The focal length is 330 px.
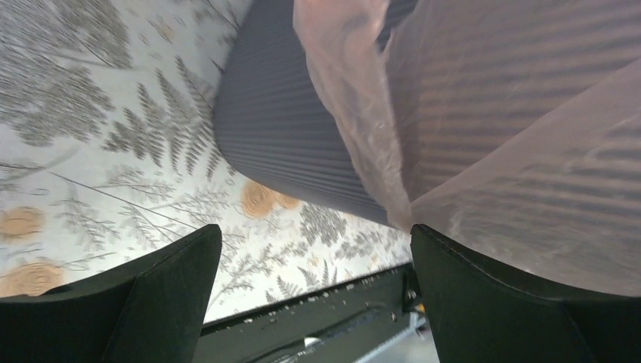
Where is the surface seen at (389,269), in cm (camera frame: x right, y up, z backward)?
(10.7, -13.4, -51.6)

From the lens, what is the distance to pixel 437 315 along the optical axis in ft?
0.381

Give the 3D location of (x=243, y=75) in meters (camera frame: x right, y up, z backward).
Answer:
(-0.059, 0.082, -0.242)

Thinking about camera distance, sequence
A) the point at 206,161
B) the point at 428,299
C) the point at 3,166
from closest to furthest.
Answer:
the point at 428,299
the point at 3,166
the point at 206,161

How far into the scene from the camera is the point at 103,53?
0.214 metres

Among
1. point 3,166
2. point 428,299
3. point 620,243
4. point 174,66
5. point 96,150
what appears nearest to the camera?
point 620,243

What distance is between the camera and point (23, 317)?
0.050m

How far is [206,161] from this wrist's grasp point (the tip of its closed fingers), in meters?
0.163

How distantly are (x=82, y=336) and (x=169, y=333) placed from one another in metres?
0.038

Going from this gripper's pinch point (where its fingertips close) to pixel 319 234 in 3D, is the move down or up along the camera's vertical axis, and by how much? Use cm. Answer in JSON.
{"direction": "down", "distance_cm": 4.0}

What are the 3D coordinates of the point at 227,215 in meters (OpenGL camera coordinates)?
(-0.086, -0.027, -0.295)

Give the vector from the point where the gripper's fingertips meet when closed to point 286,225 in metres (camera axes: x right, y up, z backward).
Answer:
(-0.036, -0.025, -0.199)

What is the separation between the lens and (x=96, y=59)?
212 millimetres

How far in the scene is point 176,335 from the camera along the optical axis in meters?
0.101

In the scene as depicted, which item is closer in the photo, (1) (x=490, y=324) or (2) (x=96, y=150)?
(1) (x=490, y=324)

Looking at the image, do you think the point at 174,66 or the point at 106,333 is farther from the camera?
the point at 174,66

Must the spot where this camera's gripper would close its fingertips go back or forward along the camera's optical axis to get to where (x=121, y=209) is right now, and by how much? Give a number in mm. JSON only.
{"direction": "forward", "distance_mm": 83}

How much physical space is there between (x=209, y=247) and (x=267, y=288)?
223 millimetres

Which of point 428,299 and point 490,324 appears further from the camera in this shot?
point 428,299

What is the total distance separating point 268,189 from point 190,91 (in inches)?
4.56

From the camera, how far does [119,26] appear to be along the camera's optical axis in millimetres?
219

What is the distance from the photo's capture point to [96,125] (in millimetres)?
216

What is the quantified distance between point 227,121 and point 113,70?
8.2cm

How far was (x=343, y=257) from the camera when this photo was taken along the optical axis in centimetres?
42.6

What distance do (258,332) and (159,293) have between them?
27.3 centimetres

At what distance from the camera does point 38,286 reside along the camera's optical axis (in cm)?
20.3

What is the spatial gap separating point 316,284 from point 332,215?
8.5 cm
